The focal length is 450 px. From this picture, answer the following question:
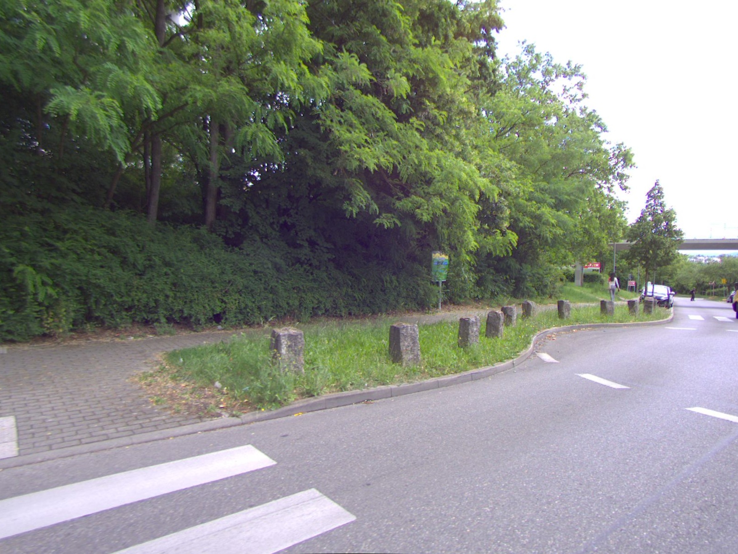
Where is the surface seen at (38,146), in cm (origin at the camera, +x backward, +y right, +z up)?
(-835, -620, 234)

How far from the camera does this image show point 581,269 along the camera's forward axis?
167 feet

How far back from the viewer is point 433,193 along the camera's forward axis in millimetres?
9189

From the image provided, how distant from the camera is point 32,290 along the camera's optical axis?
6795mm

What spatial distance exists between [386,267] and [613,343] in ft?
19.9

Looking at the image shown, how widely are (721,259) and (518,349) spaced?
7552cm

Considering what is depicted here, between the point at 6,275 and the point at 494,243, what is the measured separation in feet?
36.0

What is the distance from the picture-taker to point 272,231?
36.7 feet

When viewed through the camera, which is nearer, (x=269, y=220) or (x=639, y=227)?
(x=269, y=220)

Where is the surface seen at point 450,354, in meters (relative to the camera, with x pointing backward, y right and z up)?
(-7.06, 1.27, -1.16)

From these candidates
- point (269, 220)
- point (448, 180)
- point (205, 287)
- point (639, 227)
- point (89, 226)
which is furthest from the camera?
point (639, 227)

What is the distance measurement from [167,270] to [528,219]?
13.5m

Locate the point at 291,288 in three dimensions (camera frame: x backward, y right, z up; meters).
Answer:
(-10.66, -1.83, -0.26)

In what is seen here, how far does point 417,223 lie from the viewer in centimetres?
1259

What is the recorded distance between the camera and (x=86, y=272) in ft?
23.7

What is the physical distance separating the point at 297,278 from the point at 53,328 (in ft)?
16.7

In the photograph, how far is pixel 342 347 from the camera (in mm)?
7024

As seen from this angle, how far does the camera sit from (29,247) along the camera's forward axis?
678cm

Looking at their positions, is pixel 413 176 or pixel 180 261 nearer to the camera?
pixel 180 261

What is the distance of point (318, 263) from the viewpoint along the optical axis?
37.9 ft

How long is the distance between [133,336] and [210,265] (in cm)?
226

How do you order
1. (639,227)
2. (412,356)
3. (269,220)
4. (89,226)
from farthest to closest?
(639,227) → (269,220) → (89,226) → (412,356)

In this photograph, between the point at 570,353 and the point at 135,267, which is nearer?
the point at 135,267
